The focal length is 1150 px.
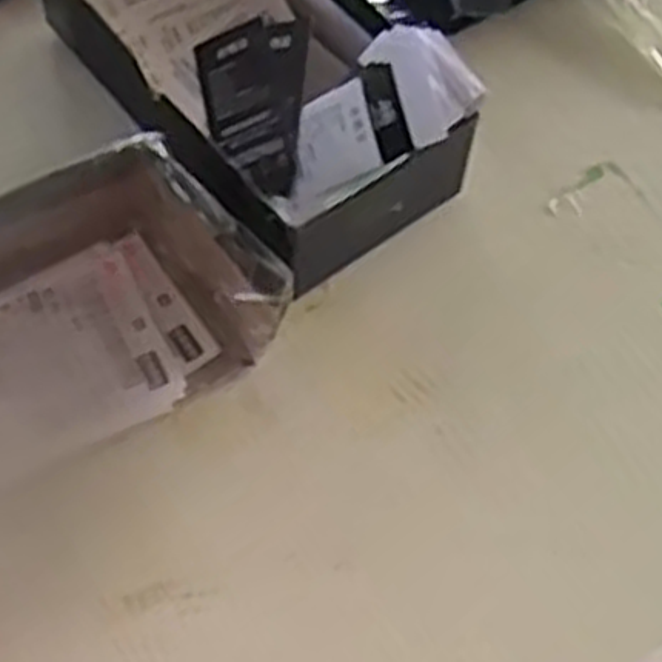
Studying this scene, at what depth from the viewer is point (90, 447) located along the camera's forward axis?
487 millimetres

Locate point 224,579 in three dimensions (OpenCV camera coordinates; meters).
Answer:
(-0.044, 0.101, 0.464)

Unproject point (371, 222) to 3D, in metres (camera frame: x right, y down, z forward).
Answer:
(0.018, -0.049, 0.519)

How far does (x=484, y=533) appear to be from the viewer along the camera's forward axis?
0.481 meters

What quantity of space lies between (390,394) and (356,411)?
1.7 centimetres

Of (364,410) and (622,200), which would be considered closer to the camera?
(364,410)

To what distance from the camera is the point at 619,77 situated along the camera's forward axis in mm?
584

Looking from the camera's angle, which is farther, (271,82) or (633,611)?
(271,82)

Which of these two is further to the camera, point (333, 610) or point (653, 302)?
point (653, 302)

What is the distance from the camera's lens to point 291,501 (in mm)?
482

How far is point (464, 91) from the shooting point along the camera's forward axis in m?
0.496

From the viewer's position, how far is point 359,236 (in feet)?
1.711

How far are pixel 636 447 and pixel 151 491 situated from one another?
0.207m

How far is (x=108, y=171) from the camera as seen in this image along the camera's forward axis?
500mm

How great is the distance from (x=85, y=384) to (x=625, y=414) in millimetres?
235

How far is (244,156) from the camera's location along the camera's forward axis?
530 mm

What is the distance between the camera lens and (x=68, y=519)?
47.7cm

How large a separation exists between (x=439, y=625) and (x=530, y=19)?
0.315m

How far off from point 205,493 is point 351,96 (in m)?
0.186

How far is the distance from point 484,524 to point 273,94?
0.218 m

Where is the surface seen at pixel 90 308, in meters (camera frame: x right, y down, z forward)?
(-0.108, -0.010, 0.510)
